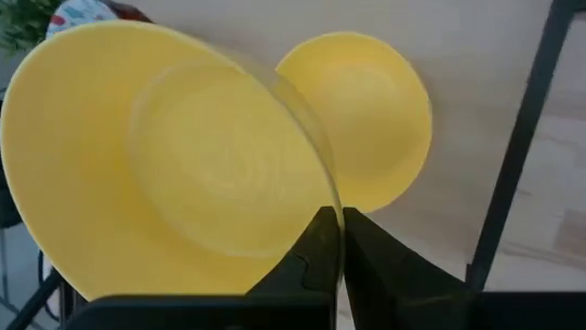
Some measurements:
From the camera, how far is point [354, 183]?
Roughly 269 mm.
What distance is there between point [90, 79] and point [533, 37]?
Roughly 242 mm.
So how far is point [577, 97] from point [531, 251]?
Roughly 159 mm.
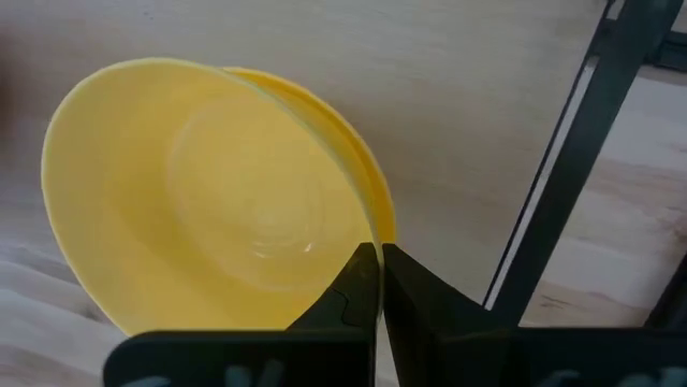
From the camera, how far is point [559, 116]?
Roughly 140 mm.
What distance is there between point [623, 176] and point [54, 152]?
Roughly 348 mm.
So how far is point [45, 174] from point [27, 226]?
Roughly 140 mm.
